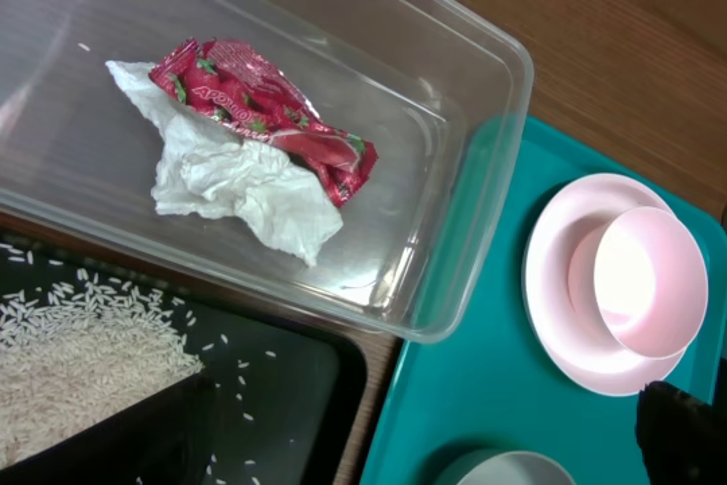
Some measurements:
**where's the red wrapper located at (212, 74) from the tool tip, lateral vertical and depth
Answer in centimeters. Answer in JSON. Count right and down and forward as positive.**
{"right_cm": -12, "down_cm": -5, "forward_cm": 20}

**How far is it, along the gripper's heading, from the fingertips to the shallow black rectangular plastic tray located at (302, 391)? Answer in centimeters. Answer in JSON.**
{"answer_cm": 15}

**side-to-side offset of the shallow black rectangular plastic tray located at (302, 391) from fingertips
Answer in centimeters. Answer in JSON. Count right as positive.**
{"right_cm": -9}

**The white napkin located at (228, 175) within 15 centimeters of the fingers' ends? Answer in JSON.**
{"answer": false}

